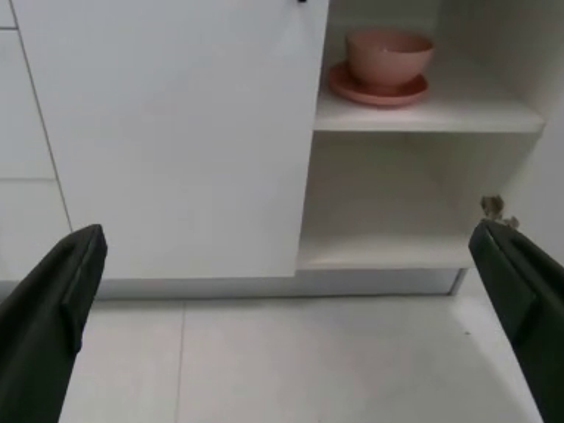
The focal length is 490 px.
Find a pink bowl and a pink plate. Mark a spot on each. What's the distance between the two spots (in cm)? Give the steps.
Pink bowl: at (388, 53), depth ≈ 75.7 cm
Pink plate: at (349, 87), depth ≈ 79.7 cm
Difference across the image ≈ 6.5 cm
Depth difference = 79.7 - 75.7 = 4.0 cm
Straight-line distance = √(difference across the image² + depth difference²) = √(6.5² + 4.0²) = 7.6 cm
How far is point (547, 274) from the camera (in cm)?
10.6
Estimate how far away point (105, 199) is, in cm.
77.9
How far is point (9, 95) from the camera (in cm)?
66.5
